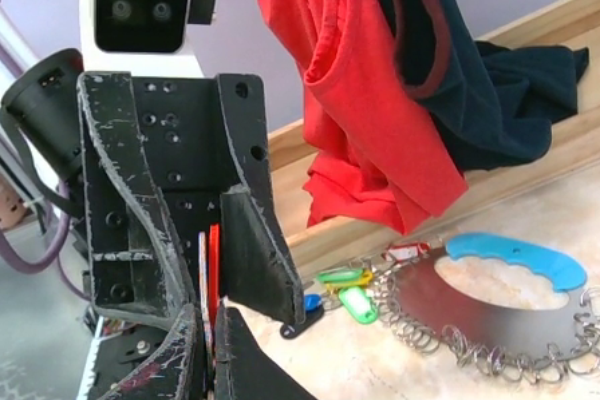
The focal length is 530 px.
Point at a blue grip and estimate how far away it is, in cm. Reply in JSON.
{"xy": [544, 261], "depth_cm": 43.4}
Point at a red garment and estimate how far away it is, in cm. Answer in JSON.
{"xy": [383, 167], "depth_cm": 43.2}
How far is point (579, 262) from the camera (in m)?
0.421
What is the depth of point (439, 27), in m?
0.342
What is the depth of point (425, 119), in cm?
40.4
